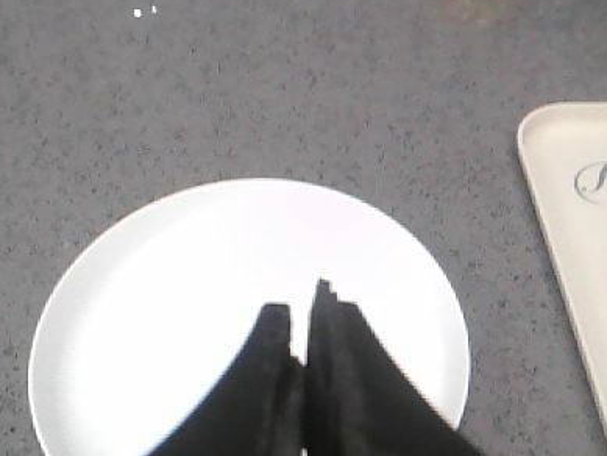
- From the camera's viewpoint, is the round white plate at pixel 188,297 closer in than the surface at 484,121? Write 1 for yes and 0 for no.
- 1
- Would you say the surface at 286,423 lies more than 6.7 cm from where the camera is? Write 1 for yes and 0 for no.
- 1
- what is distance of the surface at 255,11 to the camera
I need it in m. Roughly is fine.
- About 0.52 m from the camera.
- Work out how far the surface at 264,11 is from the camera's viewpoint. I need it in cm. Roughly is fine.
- Depth: 52 cm.
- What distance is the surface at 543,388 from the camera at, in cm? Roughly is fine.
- Close to 34 cm.
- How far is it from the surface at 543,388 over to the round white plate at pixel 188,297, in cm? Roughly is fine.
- About 17 cm apart.
